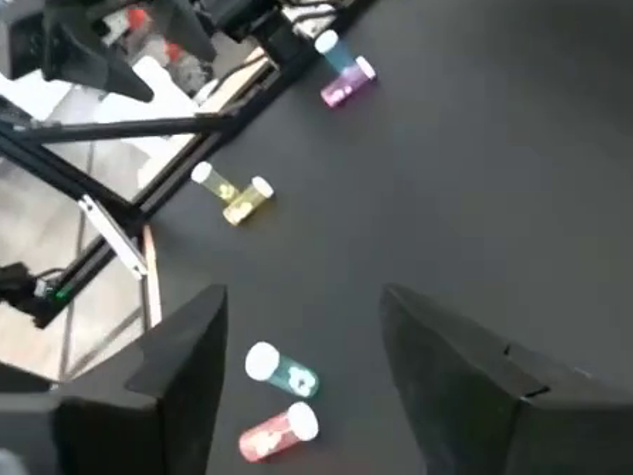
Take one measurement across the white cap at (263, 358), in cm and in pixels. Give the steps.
Actual size ≈ 2.8 cm
Edges: (253, 379), (270, 345)
Size in the image = sqrt((270 - 253)^2 + (379 - 345)^2) = 38 px
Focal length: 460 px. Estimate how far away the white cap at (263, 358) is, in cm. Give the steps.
Distance = focal length * actual size / size in the image = 460 * 2.8 / 38 = 33.9 cm
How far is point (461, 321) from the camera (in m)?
0.08
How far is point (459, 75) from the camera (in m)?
0.44
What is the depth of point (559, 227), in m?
0.30
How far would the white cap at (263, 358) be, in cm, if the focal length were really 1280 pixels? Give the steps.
Distance = focal length * actual size / size in the image = 1280 * 2.8 / 38 = 94.3 cm
